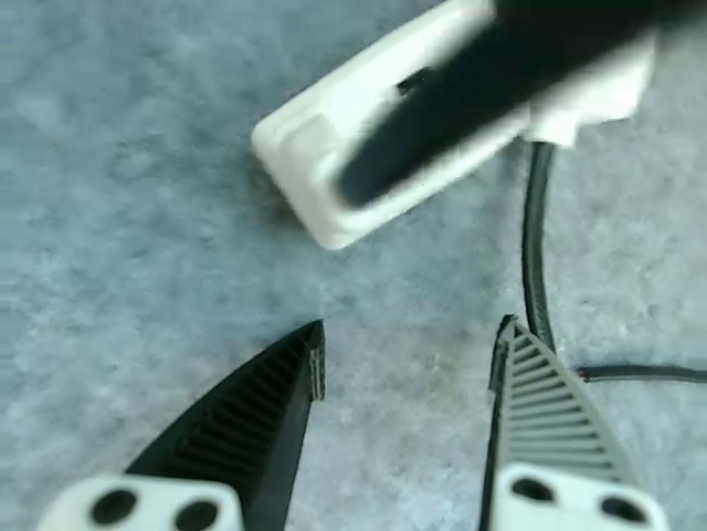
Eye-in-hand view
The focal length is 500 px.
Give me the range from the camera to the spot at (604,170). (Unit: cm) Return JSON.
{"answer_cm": 13.2}
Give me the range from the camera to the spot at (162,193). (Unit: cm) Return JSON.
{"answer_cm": 10.8}
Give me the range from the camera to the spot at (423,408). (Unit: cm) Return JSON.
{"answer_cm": 13.3}
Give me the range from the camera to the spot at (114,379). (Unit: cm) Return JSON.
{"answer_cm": 11.3}
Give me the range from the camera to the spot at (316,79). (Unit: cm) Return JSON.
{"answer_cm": 11.1}
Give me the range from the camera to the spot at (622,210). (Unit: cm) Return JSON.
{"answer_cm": 13.6}
